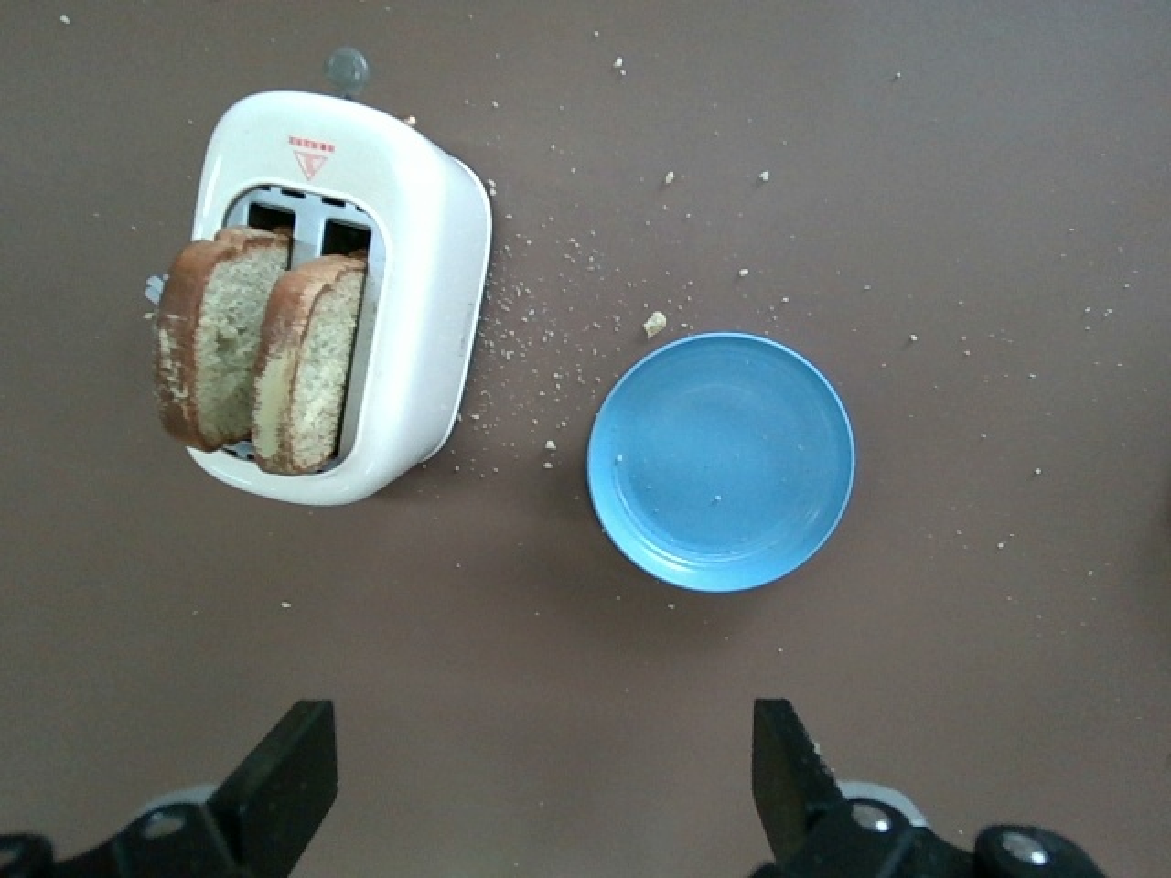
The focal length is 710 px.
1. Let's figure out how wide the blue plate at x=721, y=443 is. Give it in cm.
Something like 19.6 centimeters.
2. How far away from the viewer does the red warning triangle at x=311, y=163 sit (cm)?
Looks like 36.1 centimeters.
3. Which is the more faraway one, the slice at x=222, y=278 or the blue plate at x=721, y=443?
That's the blue plate.
